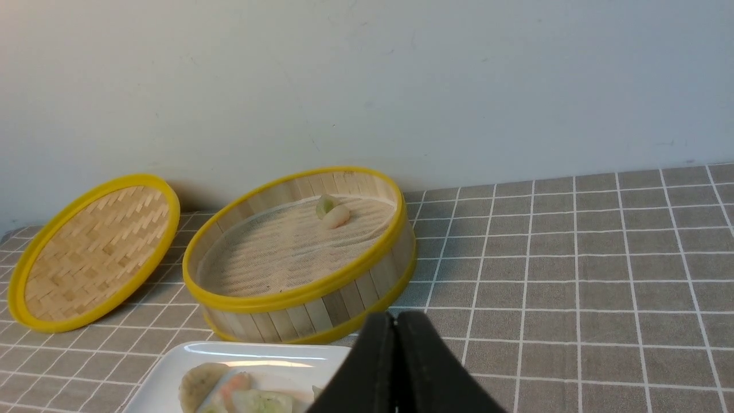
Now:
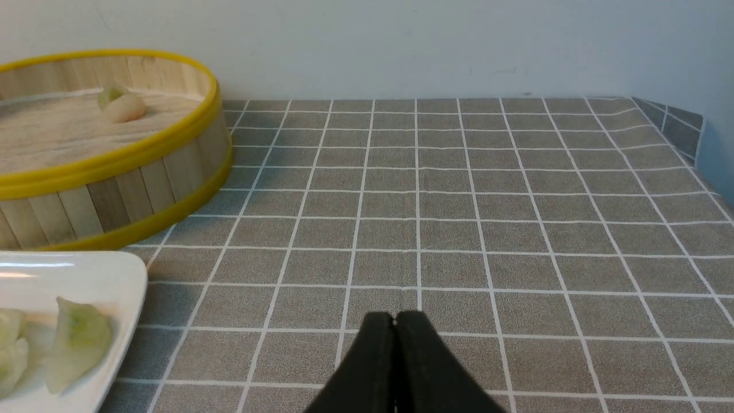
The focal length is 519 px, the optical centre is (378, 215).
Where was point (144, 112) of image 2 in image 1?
[349, 217]
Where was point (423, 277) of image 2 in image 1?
[583, 370]
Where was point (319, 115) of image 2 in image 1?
[485, 202]
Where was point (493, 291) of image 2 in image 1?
[648, 386]
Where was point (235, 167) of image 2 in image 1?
[419, 259]
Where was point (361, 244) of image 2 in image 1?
[527, 336]
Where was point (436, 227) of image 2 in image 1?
[595, 319]
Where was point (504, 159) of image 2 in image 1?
[664, 241]
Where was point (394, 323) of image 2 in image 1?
on the gripper
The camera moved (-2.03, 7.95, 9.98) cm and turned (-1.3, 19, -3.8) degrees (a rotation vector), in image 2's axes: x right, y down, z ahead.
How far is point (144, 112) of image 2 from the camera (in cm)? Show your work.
In image 1: (349, 217)
Lens distortion: small
With the camera's turn undone = (349, 217) rotated by (1.3, -19, 3.8) degrees = (167, 197)
Disparity in y = 197 - 112 = 85 px
Pixels from centre = 197 - 215 = -18 px
Depth = (focal length * move down - pixels from centre * move ahead) / disparity = (519 * 7.95 - (-18) * 9.98) / 85 = (4126.05 - (-179.64)) / 85 = 4305.69 / 85 = 50.7 cm
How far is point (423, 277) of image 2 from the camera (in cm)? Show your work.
In image 1: (583, 370)
Lens distortion: small
With the camera's turn undone = (583, 370) rotated by (1.3, -19, 3.8) degrees = (391, 354)
Disparity in y = 354 - 277 = 77 px
Pixels from centre = 354 - 215 = 139 px
Depth = (focal length * move down - pixels from centre * move ahead) / disparity = (519 * 7.95 - 139 * 9.98) / 77 = (4126.05 - 1387.22) / 77 = 2738.83 / 77 = 35.6 cm
